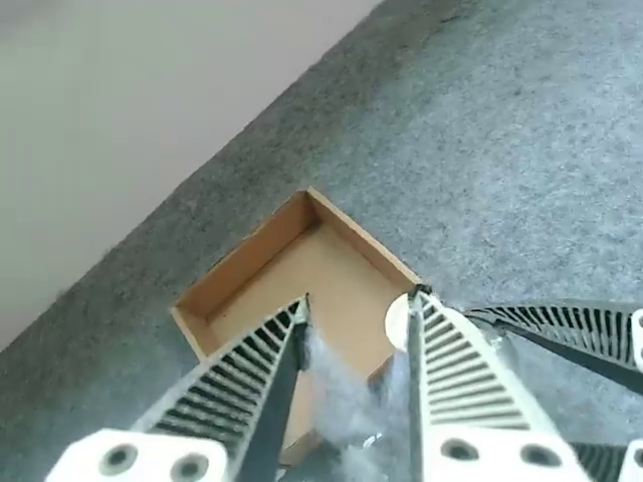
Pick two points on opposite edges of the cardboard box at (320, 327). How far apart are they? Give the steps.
Actual span: about 14.4 cm
Edges: (233, 251), (372, 373)
Span in the image = sqrt((372 - 233)^2 + (373 - 251)^2) = 185 px
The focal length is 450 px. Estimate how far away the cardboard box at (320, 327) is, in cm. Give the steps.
Distance = focal length * actual span / span in the image = 450 * 14.4 / 185 = 35.0 cm
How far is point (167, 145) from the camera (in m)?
0.473
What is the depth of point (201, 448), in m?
0.075
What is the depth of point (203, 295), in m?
0.371
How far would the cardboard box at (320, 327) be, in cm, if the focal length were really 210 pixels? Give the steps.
Distance = focal length * actual span / span in the image = 210 * 14.4 / 185 = 16.3 cm
